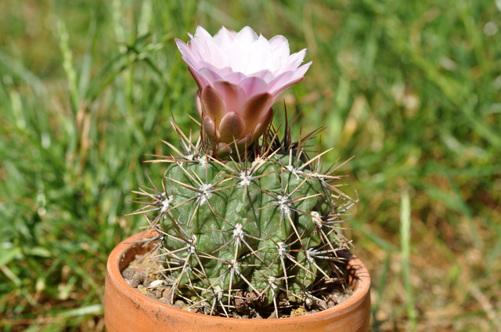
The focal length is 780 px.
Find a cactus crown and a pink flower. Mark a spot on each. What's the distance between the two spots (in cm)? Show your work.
Cactus crown: at (247, 225), depth: about 28.2 cm
Pink flower: at (239, 80), depth: about 27.5 cm
Gap across the image: about 5.2 cm
Depth gap = 28.2 - 27.5 = 0.7 cm
Straight-line distance = sqrt(gap across the image^2 + depth gap^2) = sqrt(5.2^2 + 0.7^2) = 5.2 cm
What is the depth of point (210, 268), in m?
0.290
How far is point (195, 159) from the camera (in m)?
0.292
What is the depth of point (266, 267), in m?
0.290
